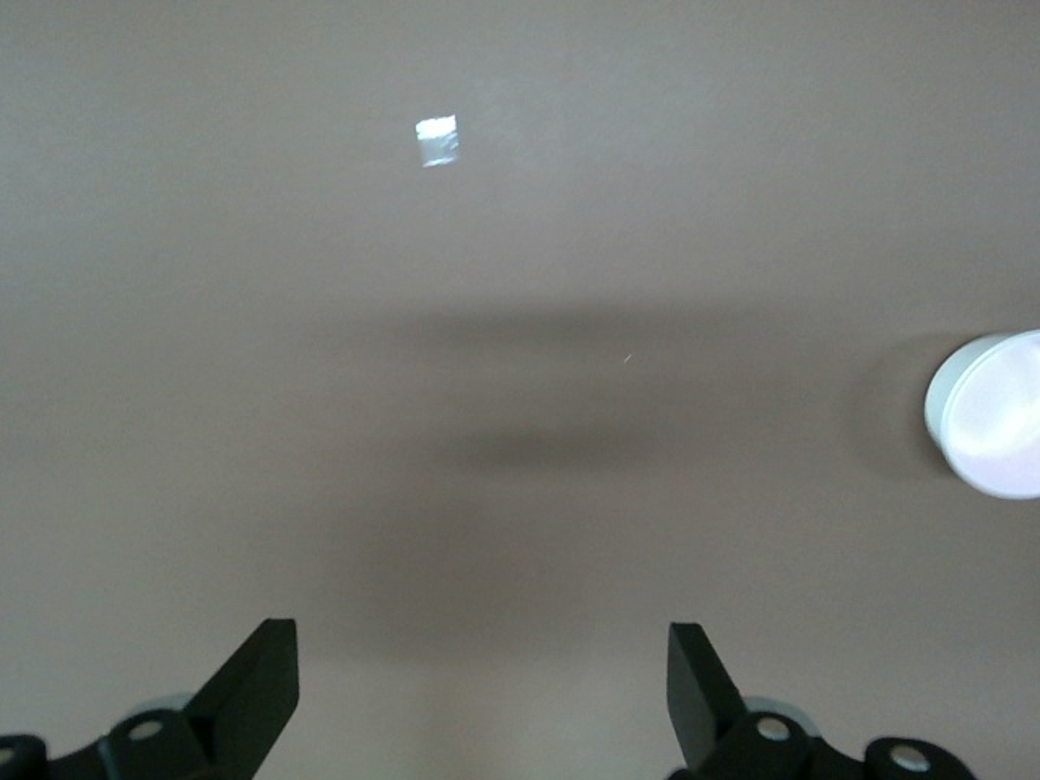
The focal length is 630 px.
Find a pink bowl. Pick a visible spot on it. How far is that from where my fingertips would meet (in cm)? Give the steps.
Where the fingertips would meet: pixel (485, 635), depth ≈ 16.4 cm
Pink bowl: pixel (992, 415), depth ≈ 47.2 cm
Ahead = object depth - fingertip depth = 47.2 - 16.4 = 30.8 cm
Right of the fingertips ≈ 36.3 cm
Down from the fingertips ≈ -4.9 cm
Total distance = √(ahead² + right² + down²) = √(30.8² + 36.3² + (-4.9)²) = 47.9 cm
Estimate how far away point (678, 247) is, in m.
0.46
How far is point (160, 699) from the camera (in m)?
0.59
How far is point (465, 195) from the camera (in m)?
0.45
